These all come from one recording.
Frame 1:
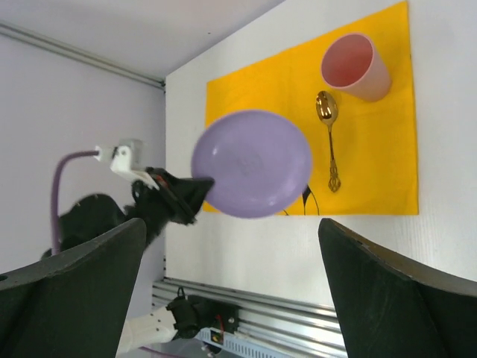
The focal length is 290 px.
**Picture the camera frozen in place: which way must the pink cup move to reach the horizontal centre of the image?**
Left

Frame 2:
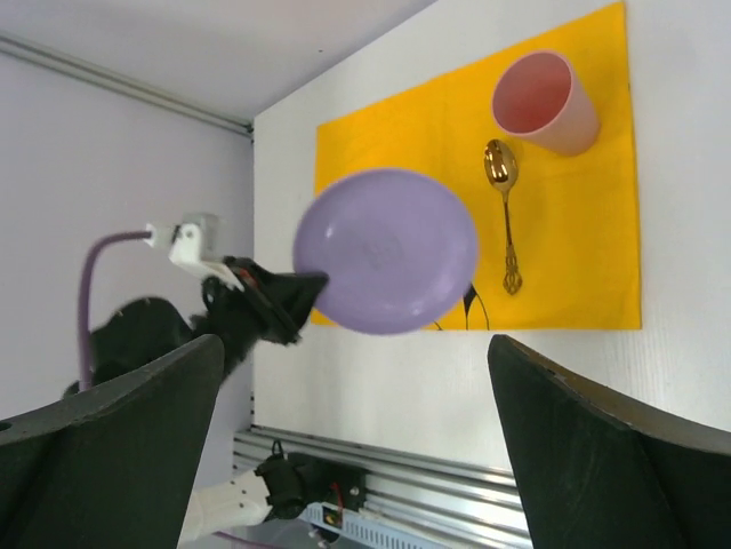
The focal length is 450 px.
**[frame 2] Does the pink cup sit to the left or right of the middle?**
Right

